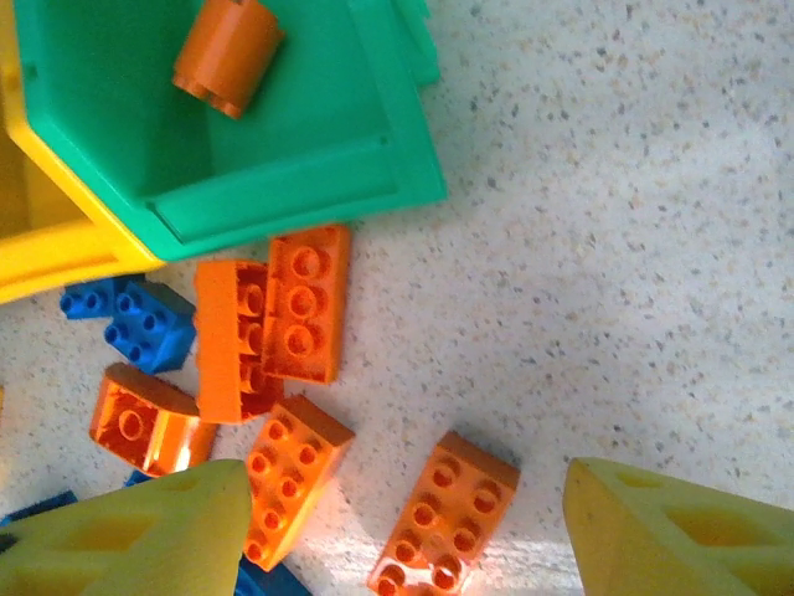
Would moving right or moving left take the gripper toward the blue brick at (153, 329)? left
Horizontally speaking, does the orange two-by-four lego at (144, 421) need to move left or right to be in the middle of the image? right
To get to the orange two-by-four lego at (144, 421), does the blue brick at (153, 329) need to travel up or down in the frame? down
